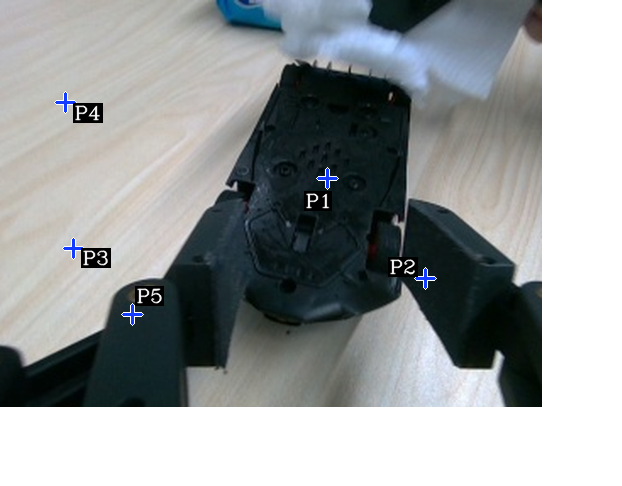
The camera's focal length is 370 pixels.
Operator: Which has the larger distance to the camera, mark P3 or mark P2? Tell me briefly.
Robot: Probably mark P3.
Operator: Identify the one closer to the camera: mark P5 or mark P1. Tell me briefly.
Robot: Going with mark P5.
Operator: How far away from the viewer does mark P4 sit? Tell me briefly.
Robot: 0.227 metres.
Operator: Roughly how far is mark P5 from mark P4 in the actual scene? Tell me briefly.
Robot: 0.210 metres
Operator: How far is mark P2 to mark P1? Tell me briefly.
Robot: Just about 0.052 metres.
